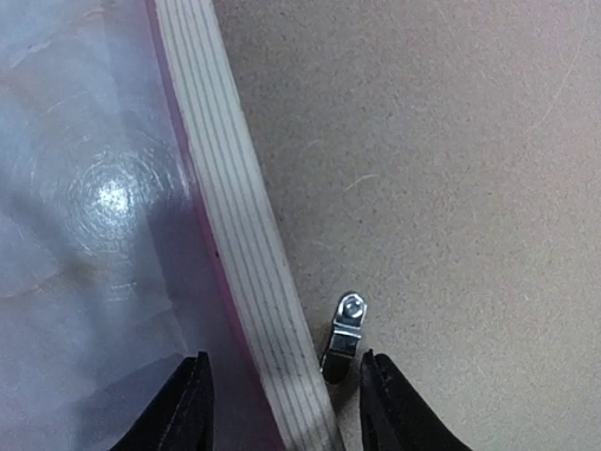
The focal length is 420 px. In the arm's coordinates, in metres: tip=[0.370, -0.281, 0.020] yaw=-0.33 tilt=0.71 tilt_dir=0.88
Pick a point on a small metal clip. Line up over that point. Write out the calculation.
Small metal clip: pixel (338, 355)
Going straight down, the gripper lands at: (285, 374)
Gap right in the picture ≈ 0.016 m
Gap up in the picture ≈ 0.002 m
Picture right, in the arm's axes = (cos(yaw), sin(yaw)) = (cos(-0.33), sin(-0.33)) = (0.946, -0.324)
Picture up, in the arm's axes = (-sin(yaw), cos(yaw)) = (0.324, 0.946)
Move = gap right * picture right + gap up * picture up = 0.016 * (0.946, -0.324) + 0.002 * (0.324, 0.946) = (0.016, -0.003) m
Target = tip + move = (0.370, -0.281) + (0.016, -0.003) = (0.386, -0.284) m
Distance to move = sqrt(0.016^2 + (-0.003)^2) = 0.016 m
Already lined up (within 0.02 m)? 0.016 < 0.02, so yes
